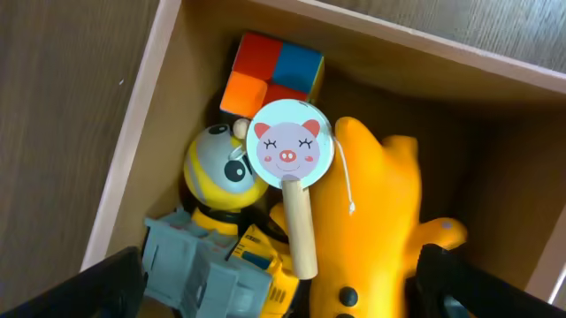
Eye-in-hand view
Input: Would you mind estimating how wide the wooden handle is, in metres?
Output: 0.014
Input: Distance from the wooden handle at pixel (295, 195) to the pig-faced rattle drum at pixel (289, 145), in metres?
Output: 0.028
